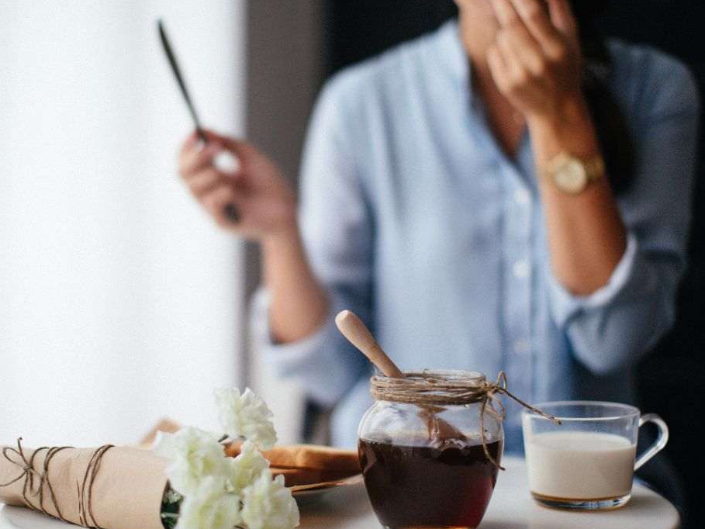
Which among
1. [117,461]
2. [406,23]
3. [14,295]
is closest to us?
[117,461]

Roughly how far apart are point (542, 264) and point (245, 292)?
1088mm

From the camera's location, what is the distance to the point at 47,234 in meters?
1.18

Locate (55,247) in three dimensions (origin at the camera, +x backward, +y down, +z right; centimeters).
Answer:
(-121, -2, -38)

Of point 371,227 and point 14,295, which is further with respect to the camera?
point 371,227

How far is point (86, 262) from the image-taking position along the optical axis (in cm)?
133

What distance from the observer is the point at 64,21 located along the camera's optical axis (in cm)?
126

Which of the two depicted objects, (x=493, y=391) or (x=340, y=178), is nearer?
(x=493, y=391)

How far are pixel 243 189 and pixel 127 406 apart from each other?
17.6 inches

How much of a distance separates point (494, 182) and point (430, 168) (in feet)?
0.32

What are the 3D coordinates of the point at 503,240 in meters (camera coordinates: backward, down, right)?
(-1.37, -0.03, 0.22)

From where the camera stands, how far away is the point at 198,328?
1.94 metres

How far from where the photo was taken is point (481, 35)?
140 cm

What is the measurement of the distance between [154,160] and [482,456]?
46.7 inches

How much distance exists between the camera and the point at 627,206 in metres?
1.29

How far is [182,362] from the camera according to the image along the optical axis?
1860 millimetres

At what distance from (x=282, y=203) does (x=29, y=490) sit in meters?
0.71

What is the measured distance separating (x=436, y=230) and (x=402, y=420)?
745 mm

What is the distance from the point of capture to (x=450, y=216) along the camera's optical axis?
1.38 meters

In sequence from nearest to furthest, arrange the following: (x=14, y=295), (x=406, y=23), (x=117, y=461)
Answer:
(x=117, y=461)
(x=14, y=295)
(x=406, y=23)

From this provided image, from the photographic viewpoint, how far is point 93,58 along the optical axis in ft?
4.53

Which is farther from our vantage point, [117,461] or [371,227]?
[371,227]

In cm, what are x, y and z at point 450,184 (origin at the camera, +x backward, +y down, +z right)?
(-140, -12, 14)
